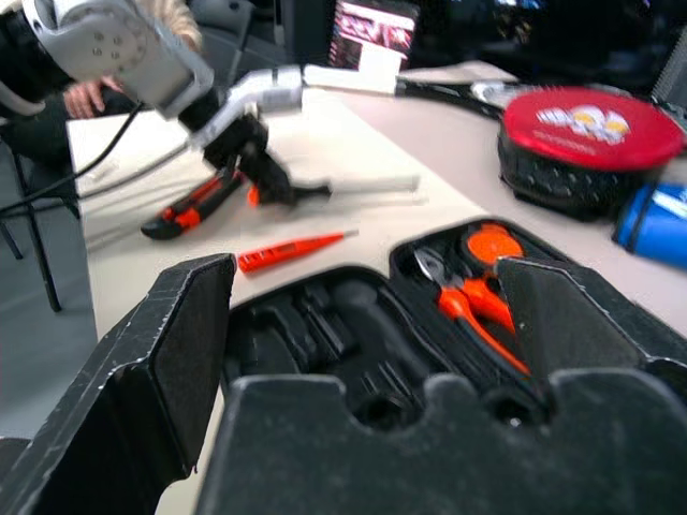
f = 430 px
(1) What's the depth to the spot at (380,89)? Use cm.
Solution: 70.5
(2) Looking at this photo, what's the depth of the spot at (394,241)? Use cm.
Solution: 40.7
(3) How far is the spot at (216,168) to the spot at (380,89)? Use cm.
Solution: 39.8
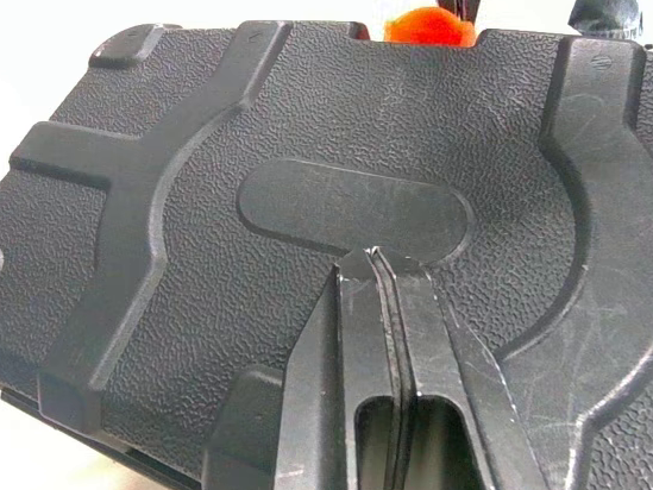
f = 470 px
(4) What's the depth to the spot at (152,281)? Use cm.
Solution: 12.2
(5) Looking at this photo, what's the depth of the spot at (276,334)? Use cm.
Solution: 10.9
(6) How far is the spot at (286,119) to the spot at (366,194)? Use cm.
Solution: 3.8
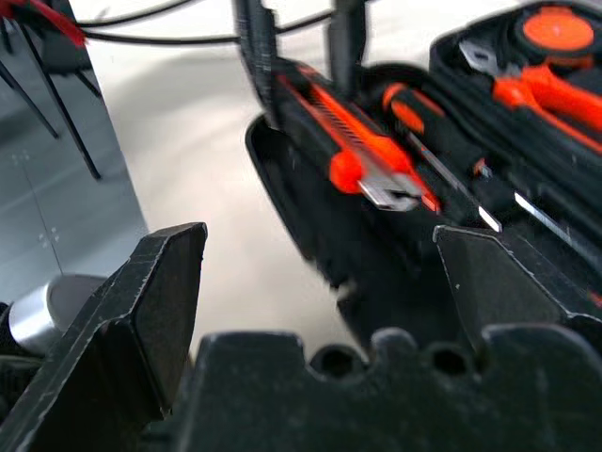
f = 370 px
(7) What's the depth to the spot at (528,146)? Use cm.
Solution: 21.4
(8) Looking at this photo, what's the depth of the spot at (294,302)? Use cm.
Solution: 19.9
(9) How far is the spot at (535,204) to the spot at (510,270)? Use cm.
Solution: 15.8
